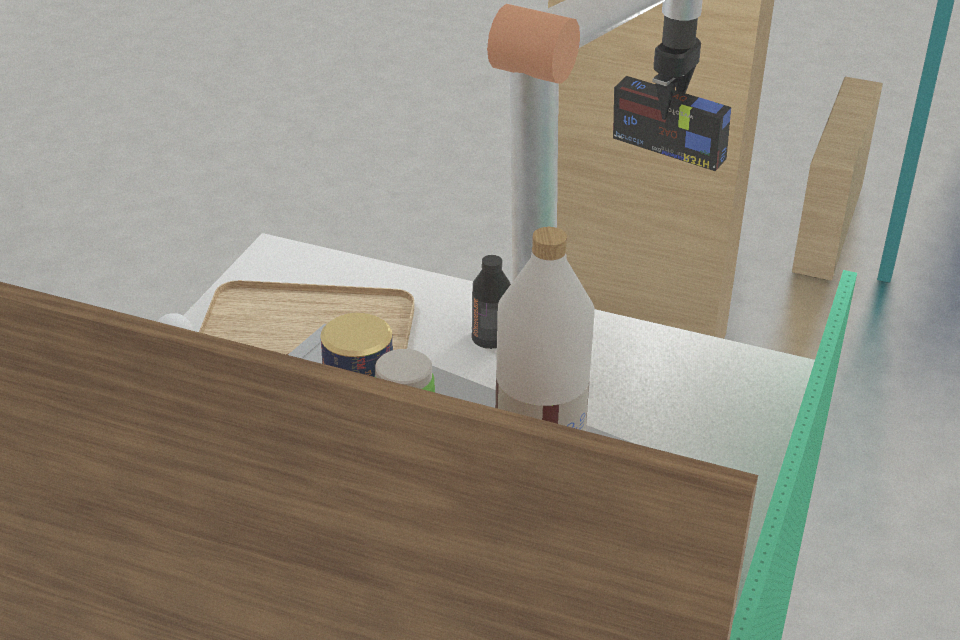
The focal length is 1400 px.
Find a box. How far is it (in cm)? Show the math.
Position in the image: (681, 128)
Opposite edges: (614, 106), (727, 140)
Apparent size = √((727 - 614)² + (140 - 106)²) = 118 px
Physical size ≈ 18.3 cm
Distance = focal length · physical size / apparent size = 1400 · 18.3 / 118 = 217.1 cm
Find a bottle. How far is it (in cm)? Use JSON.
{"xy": [487, 301], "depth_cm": 205.1}
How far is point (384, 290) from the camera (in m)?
2.199
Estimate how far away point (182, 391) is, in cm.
123.1
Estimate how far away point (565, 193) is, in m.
3.237
